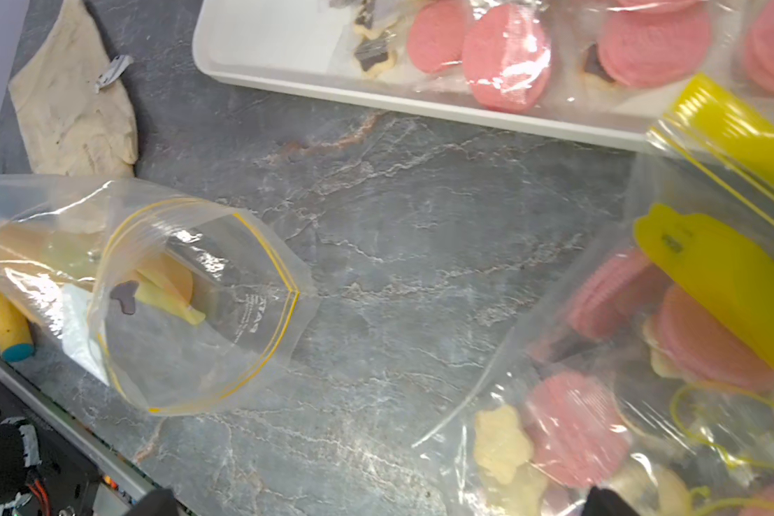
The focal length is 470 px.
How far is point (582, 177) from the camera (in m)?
0.24
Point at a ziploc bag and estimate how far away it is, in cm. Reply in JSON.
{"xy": [169, 291], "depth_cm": 33.8}
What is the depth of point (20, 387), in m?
0.44
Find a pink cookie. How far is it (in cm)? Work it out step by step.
Location: (505, 56)
Edge pixels: (462, 58), (551, 58)
Apparent span = 551 − 462 = 89 px
Physical span ≈ 4.4 cm
Depth = focal length × physical span / apparent span = 470 × 4.4 / 89 = 23.2 cm
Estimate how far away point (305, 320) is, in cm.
30.3
